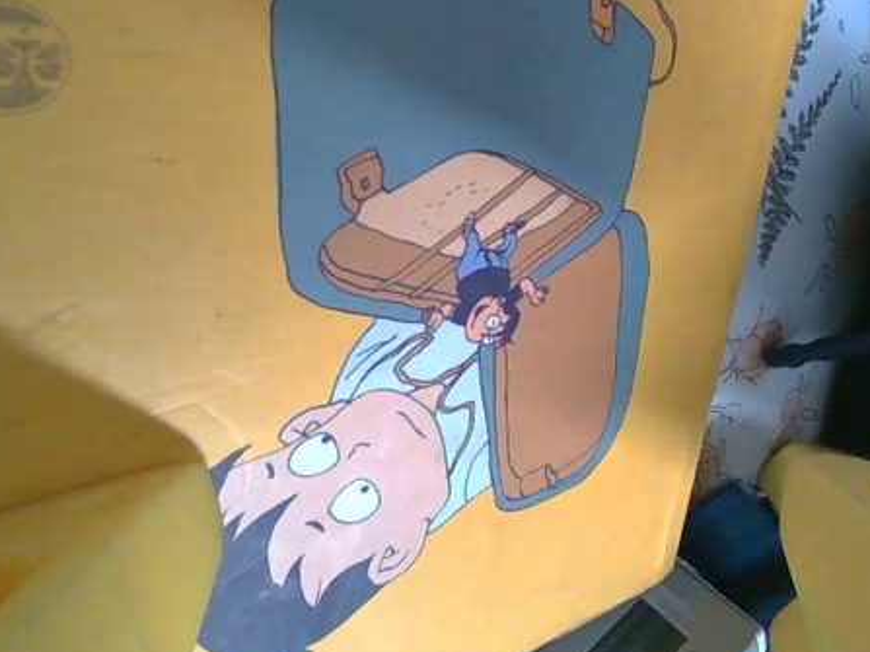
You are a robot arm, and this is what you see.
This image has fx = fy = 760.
Question: Relative to my fingertips, how far to the side is the book @ <341, 137>? Report lengths in centimetres.
Answer: Left 2 centimetres

Question: Tool tip moves 3.7 centimetres along its heading. Still short of the book @ <341, 137> afterwards? (yes/no)
Answer: No

Question: What is the vertical displacement of the book @ <341, 137> from the gripper axis in the gripper's own frame? Report lengths in centimetres.
Answer: Up 4 centimetres

